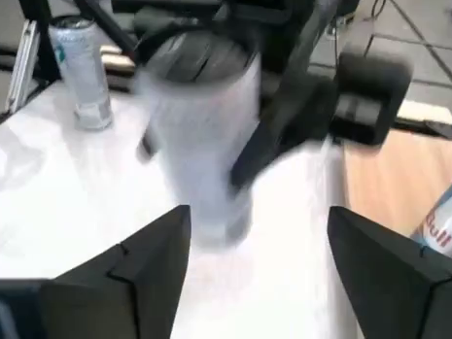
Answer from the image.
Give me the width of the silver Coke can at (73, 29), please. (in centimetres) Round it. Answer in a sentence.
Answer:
The real width of the silver Coke can at (73, 29) is roughly 6cm.
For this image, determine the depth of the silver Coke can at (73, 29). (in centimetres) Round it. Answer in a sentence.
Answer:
Relative to the camera, the silver Coke can at (73, 29) sits at a depth of 39cm.
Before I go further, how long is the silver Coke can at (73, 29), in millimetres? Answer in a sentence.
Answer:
The estimated length of the silver Coke can at (73, 29) is 159mm.
